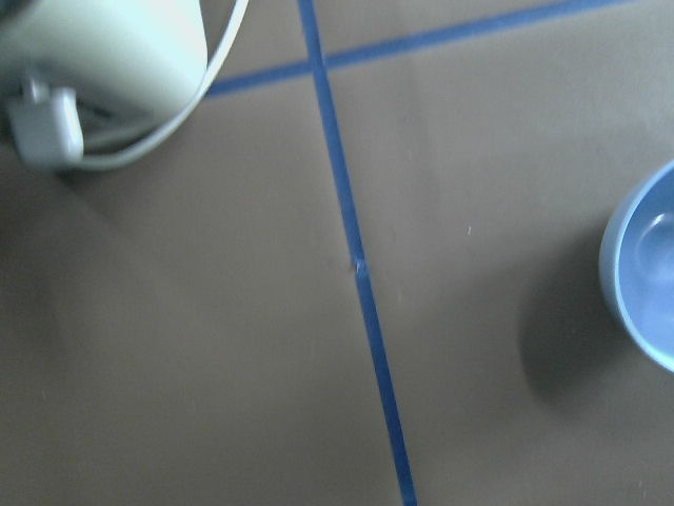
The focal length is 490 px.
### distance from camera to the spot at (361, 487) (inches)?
13.5 in

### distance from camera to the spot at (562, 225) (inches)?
12.8 in

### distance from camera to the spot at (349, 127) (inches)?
12.7 in

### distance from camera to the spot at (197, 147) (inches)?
12.9 in

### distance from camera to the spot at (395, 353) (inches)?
13.2 in

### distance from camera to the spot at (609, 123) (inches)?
12.6 in

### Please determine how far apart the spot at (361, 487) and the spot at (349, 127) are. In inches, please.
9.7 in

